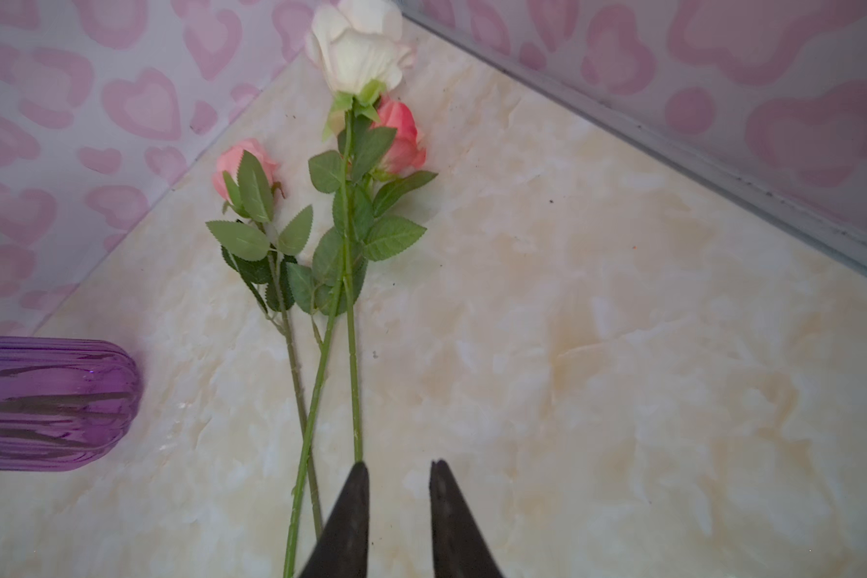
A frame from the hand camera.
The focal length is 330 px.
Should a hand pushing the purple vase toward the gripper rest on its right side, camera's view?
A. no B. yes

A. no

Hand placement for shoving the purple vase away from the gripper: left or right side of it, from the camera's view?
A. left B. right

B. right

